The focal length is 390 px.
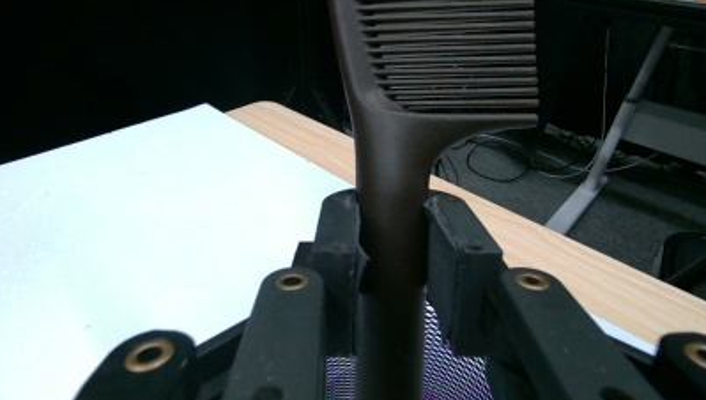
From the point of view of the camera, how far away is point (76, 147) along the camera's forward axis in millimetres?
408

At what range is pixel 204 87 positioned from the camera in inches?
49.45

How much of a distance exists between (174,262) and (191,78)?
108.2 cm

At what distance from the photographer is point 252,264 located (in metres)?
0.287

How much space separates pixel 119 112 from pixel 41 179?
830 millimetres

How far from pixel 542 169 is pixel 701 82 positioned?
23.52 inches

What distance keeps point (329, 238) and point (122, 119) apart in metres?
1.221

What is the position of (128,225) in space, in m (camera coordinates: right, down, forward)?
(-0.184, 0.021, 0.317)

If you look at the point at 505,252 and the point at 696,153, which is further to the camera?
the point at 696,153

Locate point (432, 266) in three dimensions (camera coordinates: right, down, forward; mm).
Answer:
(19, 16, 91)

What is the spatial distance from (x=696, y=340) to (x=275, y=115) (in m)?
0.511

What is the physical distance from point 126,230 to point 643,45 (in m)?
1.725

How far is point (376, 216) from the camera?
0.095 metres

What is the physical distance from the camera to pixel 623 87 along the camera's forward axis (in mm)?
1476

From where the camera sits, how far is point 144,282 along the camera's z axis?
10.65 inches

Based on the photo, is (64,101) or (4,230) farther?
(64,101)

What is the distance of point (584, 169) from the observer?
1661 millimetres

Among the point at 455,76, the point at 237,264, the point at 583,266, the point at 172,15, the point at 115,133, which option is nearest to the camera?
the point at 455,76

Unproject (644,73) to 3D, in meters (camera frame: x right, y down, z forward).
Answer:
(0.906, -0.393, 1.169)

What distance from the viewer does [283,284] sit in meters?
0.072

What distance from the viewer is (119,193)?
35.1cm

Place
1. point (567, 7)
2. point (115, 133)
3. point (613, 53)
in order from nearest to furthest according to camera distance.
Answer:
point (115, 133)
point (567, 7)
point (613, 53)

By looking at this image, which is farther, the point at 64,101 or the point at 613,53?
the point at 613,53
